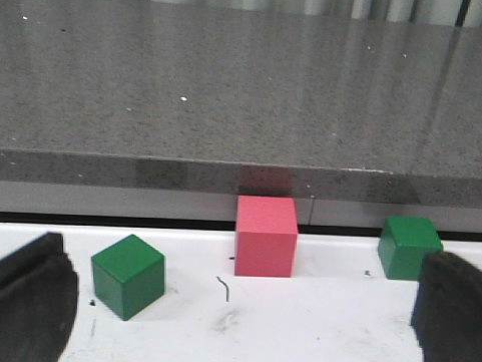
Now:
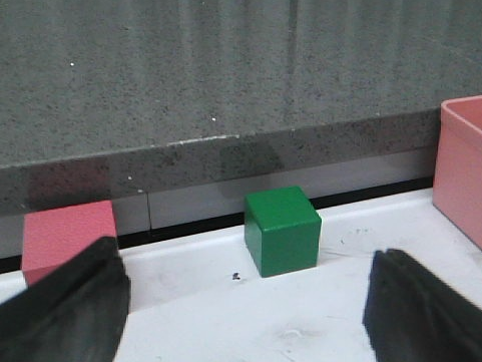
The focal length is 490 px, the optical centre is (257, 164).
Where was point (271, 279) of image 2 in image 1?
[394, 281]
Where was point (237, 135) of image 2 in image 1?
[391, 172]
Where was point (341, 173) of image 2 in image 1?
[465, 217]
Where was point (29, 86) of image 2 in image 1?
[245, 106]
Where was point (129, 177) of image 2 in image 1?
[308, 186]
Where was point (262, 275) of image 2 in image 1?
[387, 277]
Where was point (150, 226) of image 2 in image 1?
[309, 222]
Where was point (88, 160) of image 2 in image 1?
[286, 169]
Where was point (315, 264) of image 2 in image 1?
hidden
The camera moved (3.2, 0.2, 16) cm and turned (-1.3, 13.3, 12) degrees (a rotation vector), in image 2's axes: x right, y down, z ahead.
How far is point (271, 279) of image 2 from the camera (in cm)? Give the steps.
Same point in image 1: (394, 281)
Lens distortion: small
Corrected for the turn = (394, 281) rotated by (1.3, -13.3, -12) degrees = (296, 247)
Disparity in y = 247 - 279 = -32 px
Pixels from centre = 247 - 164 = 83 px
Depth = (focal length * move down - pixels from centre * move ahead) / disparity = (490 * 0.2 - 83 * 16) / (-32) = (98 - 1328) / (-32) = -1230 / (-32) = 38.4 cm
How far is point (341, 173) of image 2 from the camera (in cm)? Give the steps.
Same point in image 1: (465, 217)
Lens distortion: small
Corrected for the turn = (465, 217) rotated by (1.3, -13.3, -12) degrees = (346, 173)
Disparity in x = 346 - 341 = 5 px, too small to triangulate
Depth by eye ≈ 45.1 cm
